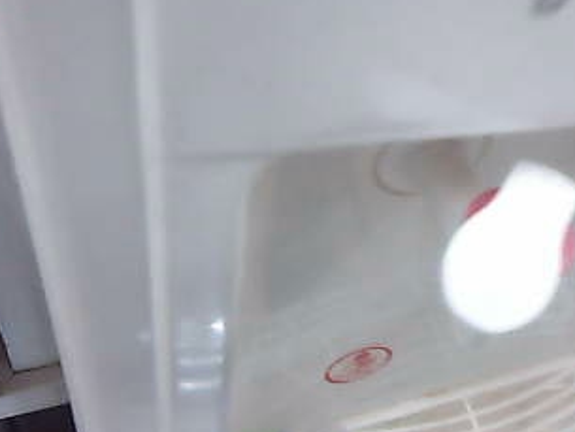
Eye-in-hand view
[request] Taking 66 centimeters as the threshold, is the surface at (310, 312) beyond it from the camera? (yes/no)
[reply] No
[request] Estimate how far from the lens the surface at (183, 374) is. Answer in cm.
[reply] ~19 centimeters
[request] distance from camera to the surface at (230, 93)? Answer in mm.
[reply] ~127 millimeters
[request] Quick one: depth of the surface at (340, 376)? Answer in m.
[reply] ~0.33 meters
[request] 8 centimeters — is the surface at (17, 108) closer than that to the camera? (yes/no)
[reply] No
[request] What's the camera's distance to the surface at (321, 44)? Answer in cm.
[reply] ~12 centimeters
